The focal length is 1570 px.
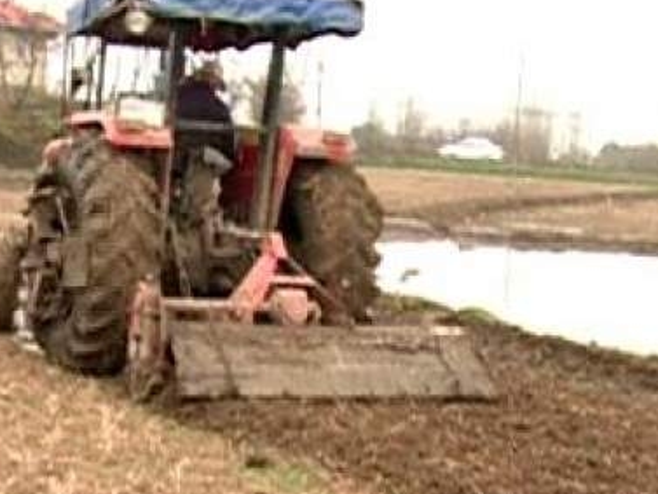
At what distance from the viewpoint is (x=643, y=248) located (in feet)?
87.1

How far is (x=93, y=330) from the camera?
29.1 ft

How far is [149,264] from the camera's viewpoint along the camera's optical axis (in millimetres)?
8853

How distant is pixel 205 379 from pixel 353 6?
260 centimetres

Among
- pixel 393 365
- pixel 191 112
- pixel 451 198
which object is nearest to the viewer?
pixel 393 365

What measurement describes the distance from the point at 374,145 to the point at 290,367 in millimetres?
53599

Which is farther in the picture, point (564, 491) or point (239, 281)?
point (239, 281)

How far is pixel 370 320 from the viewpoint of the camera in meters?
10.2

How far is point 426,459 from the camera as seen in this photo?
22.9 ft

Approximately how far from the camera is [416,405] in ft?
26.8

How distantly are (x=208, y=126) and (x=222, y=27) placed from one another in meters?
0.65

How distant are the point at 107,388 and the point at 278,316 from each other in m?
1.04

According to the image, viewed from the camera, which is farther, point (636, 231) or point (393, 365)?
point (636, 231)

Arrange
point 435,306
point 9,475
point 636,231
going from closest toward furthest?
1. point 9,475
2. point 435,306
3. point 636,231

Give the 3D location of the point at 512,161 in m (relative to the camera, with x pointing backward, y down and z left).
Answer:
(-63.49, -3.45, -7.40)

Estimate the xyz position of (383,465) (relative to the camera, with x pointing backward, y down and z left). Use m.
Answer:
(-6.89, 0.96, -0.24)

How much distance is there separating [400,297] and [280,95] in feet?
15.9

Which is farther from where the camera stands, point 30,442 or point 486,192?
point 486,192

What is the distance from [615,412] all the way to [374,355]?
1.34m

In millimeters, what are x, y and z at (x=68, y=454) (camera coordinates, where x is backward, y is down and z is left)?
(-6906, 914, 1145)

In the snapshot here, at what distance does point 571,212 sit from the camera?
118ft

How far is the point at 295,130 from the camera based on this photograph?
9.98m

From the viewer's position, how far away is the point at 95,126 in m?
9.87
